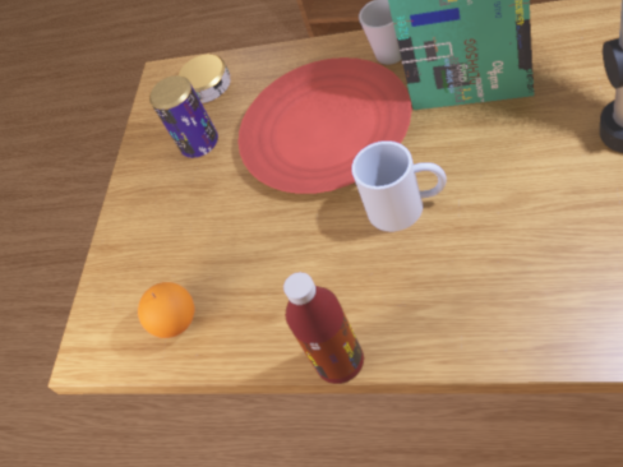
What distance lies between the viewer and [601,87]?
105.1 cm

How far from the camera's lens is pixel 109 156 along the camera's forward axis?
2.491 meters

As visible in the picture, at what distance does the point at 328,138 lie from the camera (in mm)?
1126

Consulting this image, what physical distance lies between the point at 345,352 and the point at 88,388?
1.224ft

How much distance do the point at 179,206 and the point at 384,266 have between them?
0.339 metres

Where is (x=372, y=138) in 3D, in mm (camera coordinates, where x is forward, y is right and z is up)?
(1102, 87, 137)

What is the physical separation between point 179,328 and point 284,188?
249 millimetres

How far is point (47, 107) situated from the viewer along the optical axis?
2.722m

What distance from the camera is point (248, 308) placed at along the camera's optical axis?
1.002 m

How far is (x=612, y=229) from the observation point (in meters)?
0.930

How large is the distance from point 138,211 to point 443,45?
0.507 m

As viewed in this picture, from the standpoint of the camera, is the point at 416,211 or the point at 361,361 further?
the point at 416,211

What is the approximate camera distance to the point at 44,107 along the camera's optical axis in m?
2.728

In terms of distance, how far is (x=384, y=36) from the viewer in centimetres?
112.8

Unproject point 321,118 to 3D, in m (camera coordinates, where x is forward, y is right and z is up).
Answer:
(1.153, 0.014, 0.175)

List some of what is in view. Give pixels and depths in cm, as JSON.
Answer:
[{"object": "can", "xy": [207, 77], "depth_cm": 122.8}, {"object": "mug", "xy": [395, 198], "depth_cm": 95.2}, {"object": "cup", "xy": [383, 35], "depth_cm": 112.5}, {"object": "bottle", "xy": [322, 329], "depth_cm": 80.5}]
